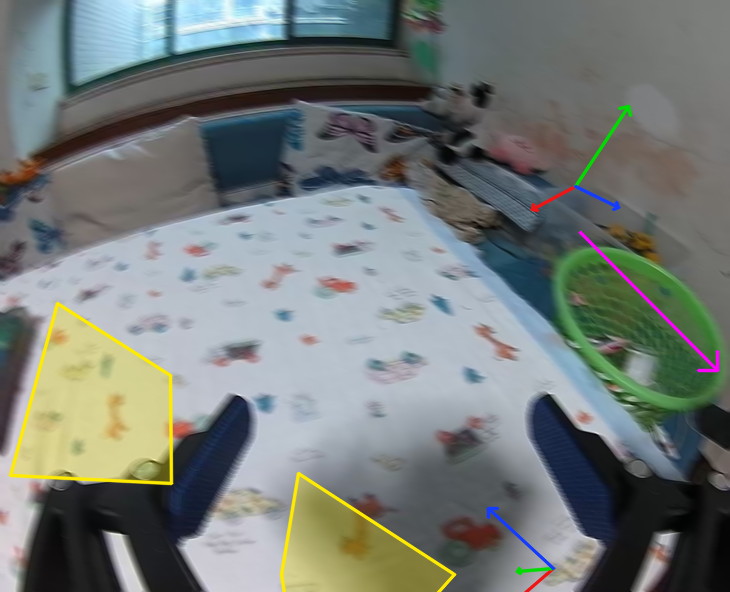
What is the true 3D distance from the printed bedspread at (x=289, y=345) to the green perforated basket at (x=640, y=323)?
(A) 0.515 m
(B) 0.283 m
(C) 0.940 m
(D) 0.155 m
(A)
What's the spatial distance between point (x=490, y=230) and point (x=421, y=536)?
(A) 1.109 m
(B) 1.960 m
(A)
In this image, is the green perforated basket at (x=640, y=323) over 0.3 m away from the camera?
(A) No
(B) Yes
(B)
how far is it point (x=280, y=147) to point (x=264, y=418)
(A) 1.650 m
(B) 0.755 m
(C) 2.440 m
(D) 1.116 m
(D)
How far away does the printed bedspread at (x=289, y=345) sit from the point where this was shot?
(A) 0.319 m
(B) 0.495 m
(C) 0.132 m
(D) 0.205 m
(A)
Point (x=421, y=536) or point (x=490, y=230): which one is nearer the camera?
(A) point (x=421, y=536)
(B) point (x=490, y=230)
(A)
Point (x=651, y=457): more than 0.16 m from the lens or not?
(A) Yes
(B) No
(A)
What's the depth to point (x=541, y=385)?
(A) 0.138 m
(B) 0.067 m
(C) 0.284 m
(C)
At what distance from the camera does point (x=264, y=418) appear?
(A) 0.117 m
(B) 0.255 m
(B)
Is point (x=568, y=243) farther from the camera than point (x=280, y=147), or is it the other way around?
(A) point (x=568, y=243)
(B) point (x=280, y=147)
(B)
